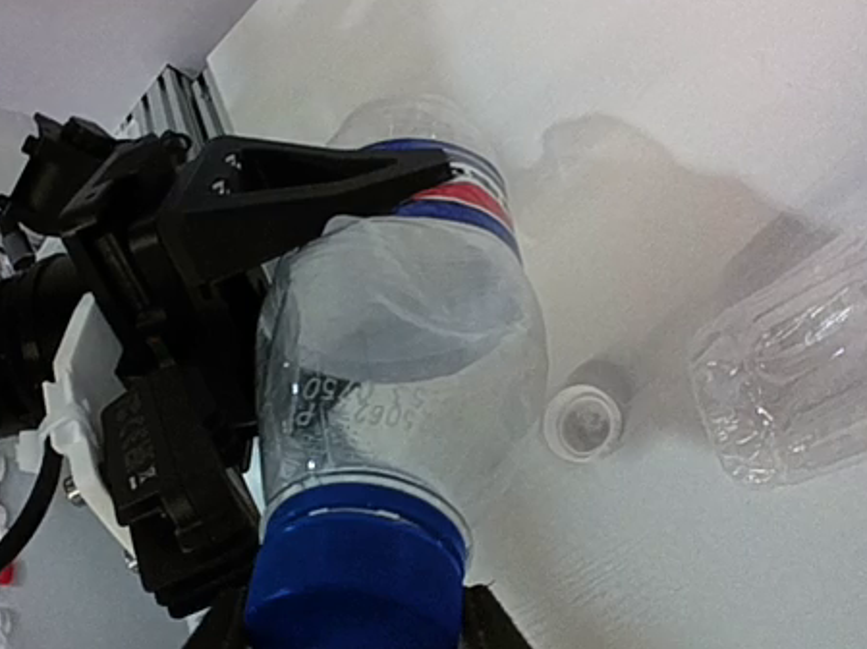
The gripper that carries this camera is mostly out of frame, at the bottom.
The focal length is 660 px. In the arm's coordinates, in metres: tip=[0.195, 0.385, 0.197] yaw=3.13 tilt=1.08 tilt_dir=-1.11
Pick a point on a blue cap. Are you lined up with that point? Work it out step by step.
Blue cap: pixel (362, 563)
Spot straight below the gripper: (352, 619)
Gap right in the image ≈ 0.014 m
Gap up in the image ≈ 0.009 m
Image right, in the arm's axes = (cos(yaw), sin(yaw)) = (cos(3.13), sin(3.13)) = (-1.000, 0.012)
Image up, in the arm's axes = (-sin(yaw), cos(yaw)) = (-0.012, -1.000)
Move = gap right × image right + gap up × image up = 0.014 × (-1.000, 0.012) + 0.009 × (-0.012, -1.000) = (-0.014, -0.009) m
Goal = tip + move = (0.195, 0.385) + (-0.014, -0.009) = (0.181, 0.376) m
Distance to move = √((-0.014)² + (-0.009)²) = 0.017 m
Lined up (within 0.02 m)? 0.017 < 0.02, so yes
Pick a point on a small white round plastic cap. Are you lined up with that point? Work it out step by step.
Small white round plastic cap: pixel (584, 422)
Spot straight below the gripper: (352, 619)
Gap right in the image ≈ -0.028 m (measured in the arm's xy plane; from this camera angle, the point appears right of the landing spot)
Gap up in the image ≈ 0.070 m
Image right, in the arm's axes = (cos(yaw), sin(yaw)) = (cos(3.13), sin(3.13)) = (-1.000, 0.012)
Image up, in the arm's axes = (-sin(yaw), cos(yaw)) = (-0.012, -1.000)
Move = gap right × image right + gap up × image up = -0.028 × (-1.000, 0.012) + 0.070 × (-0.012, -1.000) = (0.027, -0.070) m
Goal = tip + move = (0.195, 0.385) + (0.027, -0.070) = (0.222, 0.315) m
Distance to move = √(0.027² + (-0.070)²) = 0.075 m
Lined up (within 0.02 m)? 0.075 ≥ 0.02, so no
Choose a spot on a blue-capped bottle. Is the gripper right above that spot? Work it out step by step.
Blue-capped bottle: pixel (404, 350)
Spot straight below the gripper: (352, 619)
Gap right in the image ≈ -0.001 m
Gap up in the image ≈ 0.051 m
Image right, in the arm's axes = (cos(yaw), sin(yaw)) = (cos(3.13), sin(3.13)) = (-1.000, 0.012)
Image up, in the arm's axes = (-sin(yaw), cos(yaw)) = (-0.012, -1.000)
Move = gap right × image right + gap up × image up = -0.001 × (-1.000, 0.012) + 0.051 × (-0.012, -1.000) = (0.000, -0.051) m
Goal = tip + move = (0.195, 0.385) + (0.000, -0.051) = (0.195, 0.334) m
Distance to move = √(0.000² + (-0.051)²) = 0.051 m
Lined up (within 0.02 m)? 0.051 ≥ 0.02, so no
